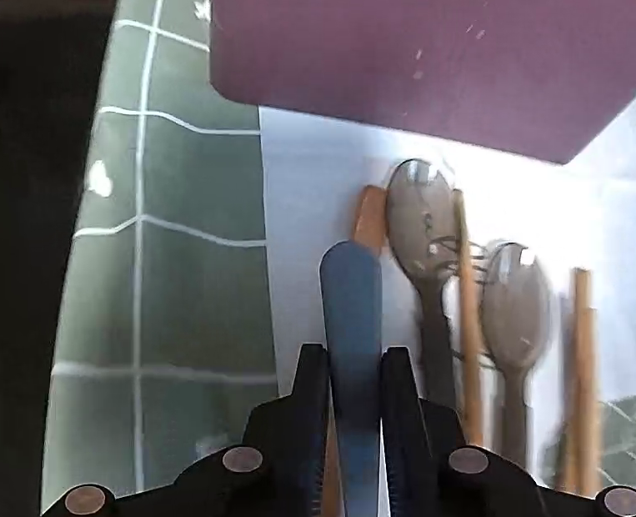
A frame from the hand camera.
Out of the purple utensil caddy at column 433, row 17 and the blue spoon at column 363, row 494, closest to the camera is the blue spoon.
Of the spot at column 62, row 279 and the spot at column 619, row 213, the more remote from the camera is the spot at column 619, row 213.
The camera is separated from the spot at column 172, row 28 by 8.0 inches.
